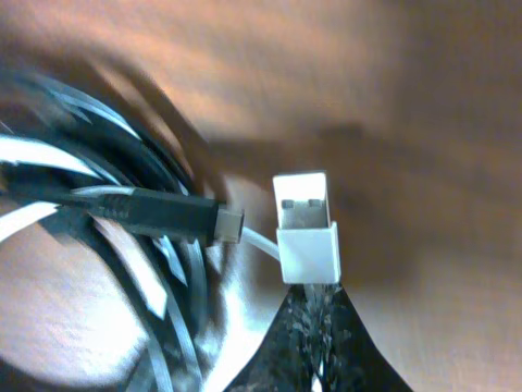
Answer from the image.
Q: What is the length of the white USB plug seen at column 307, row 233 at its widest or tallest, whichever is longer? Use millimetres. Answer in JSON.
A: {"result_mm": 27}
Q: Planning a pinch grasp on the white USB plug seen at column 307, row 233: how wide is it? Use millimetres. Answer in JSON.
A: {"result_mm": 14}
